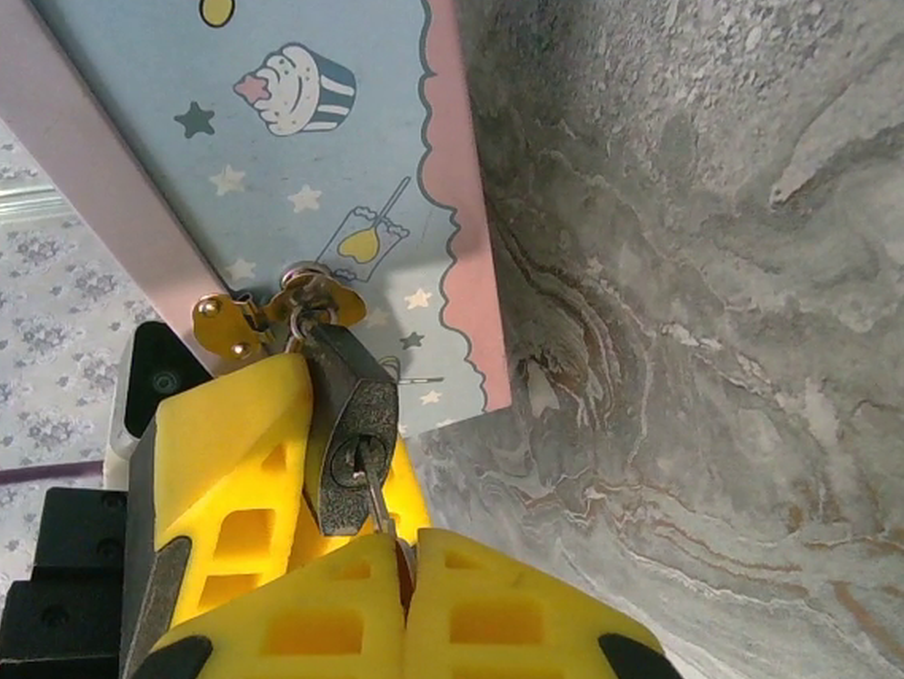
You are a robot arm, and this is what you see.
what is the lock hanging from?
the lock is hanging from the gold clasp on the pastel box.
What depth does the camera see the pastel blue cartoon tin at [286, 110] at? Round it.
~11 cm
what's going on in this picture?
yellow gripper fingers are holding a key in a dark padlock that's attached to the gold latch of a pastel blue and pink box with cupcake and star drawings, next to a grey marbled surface.
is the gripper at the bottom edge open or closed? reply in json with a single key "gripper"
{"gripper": "closed"}
